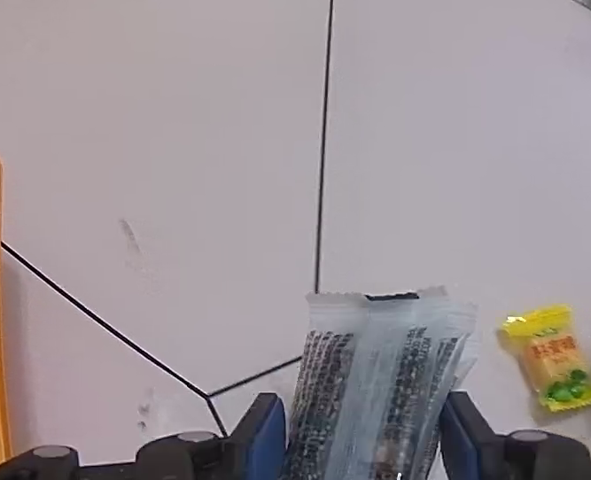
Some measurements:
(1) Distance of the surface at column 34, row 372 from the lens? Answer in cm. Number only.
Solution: 23.1
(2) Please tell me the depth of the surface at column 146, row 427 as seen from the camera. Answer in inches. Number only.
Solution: 8.9
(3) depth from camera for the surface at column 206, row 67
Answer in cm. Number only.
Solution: 33.3
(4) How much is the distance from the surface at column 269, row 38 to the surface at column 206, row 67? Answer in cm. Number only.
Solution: 4.4
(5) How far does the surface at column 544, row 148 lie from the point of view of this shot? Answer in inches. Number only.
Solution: 13.1
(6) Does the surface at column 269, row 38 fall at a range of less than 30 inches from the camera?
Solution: yep
